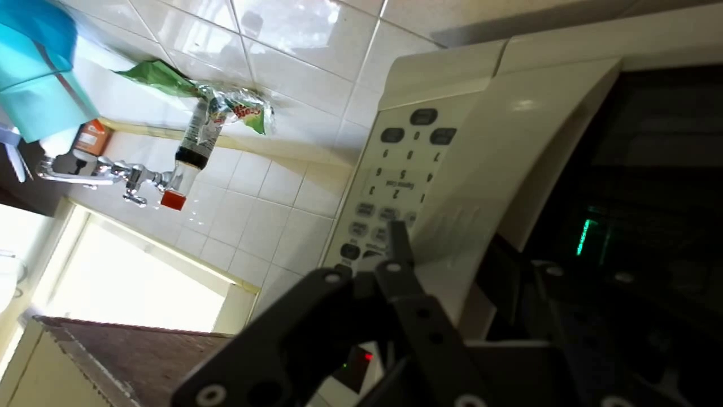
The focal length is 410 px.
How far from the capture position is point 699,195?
14.6 centimetres

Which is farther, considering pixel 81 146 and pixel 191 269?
pixel 81 146

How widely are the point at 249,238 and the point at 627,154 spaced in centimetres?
73.5

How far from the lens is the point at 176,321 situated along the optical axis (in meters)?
0.939

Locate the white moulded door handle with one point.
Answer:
(482, 183)

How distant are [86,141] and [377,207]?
1397 millimetres

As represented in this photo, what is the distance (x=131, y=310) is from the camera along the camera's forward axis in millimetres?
1065

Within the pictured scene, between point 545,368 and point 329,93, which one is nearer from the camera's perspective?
point 545,368

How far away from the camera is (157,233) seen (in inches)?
40.02

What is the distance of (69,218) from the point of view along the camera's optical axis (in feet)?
4.459

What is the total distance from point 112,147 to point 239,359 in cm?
147.9

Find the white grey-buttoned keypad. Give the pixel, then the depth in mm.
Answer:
(401, 164), 230 mm

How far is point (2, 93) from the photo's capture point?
470mm

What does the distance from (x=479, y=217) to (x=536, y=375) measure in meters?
0.079

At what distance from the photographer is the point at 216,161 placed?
3.179 ft

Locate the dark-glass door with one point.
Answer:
(667,135)

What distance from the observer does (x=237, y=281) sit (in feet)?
2.621

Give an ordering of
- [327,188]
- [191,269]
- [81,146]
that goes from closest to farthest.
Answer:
[327,188] → [191,269] → [81,146]

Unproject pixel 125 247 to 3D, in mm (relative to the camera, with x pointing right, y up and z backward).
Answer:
(-684, -122, -1183)

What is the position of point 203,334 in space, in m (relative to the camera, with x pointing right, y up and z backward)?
(-0.266, -0.214, -0.685)
